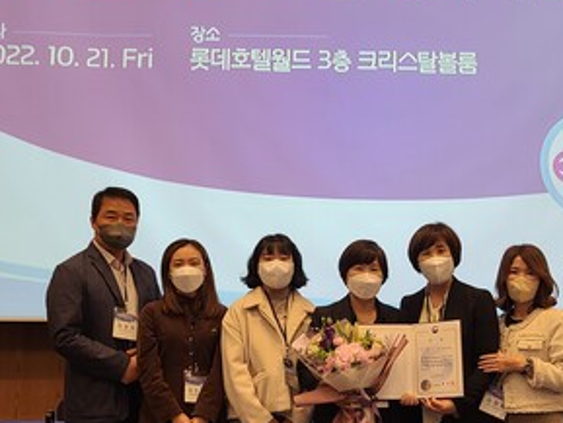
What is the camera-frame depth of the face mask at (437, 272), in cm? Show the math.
Opposite edges: (419, 269), (454, 269)
Real span parallel to the image plane ~ 13.9 cm
Apparent span = 454 - 419 = 35 px
Focal length ~ 880 px
Depth = focal length * real span / apparent span = 880 * 13.9 / 35 = 349.5 cm
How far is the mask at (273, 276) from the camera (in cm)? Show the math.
Opposite edges: (258, 274), (293, 274)
Real span parallel to the image plane ~ 14.1 cm
Apparent span = 293 - 258 = 35 px
Depth = focal length * real span / apparent span = 880 * 14.1 / 35 = 354.5 cm
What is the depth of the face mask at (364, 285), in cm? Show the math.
Opposite edges: (345, 286), (382, 286)
Real span parallel to the image plane ~ 14.8 cm
Apparent span = 382 - 345 = 37 px
Depth = focal length * real span / apparent span = 880 * 14.8 / 37 = 352.0 cm
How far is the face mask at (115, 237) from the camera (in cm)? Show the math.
Opposite edges: (96, 236), (135, 236)
Real span parallel to the image plane ~ 16.1 cm
Apparent span = 135 - 96 = 39 px
Depth = focal length * real span / apparent span = 880 * 16.1 / 39 = 363.3 cm
